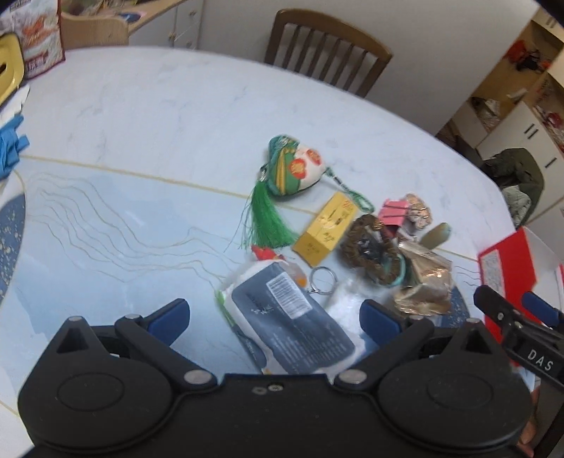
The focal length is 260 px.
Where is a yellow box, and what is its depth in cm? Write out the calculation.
Location: (330, 224)
Edges: (314, 220), (339, 239)
Size in the image = √((339 − 314)² + (239 − 220)²) = 31 px
True size ≈ 3.1 cm
Depth = focal length × true size ÷ size in the image = 260 × 3.1 ÷ 31 = 26.0 cm
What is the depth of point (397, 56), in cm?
83.4
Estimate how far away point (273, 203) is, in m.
0.28
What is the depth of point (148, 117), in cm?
29.1
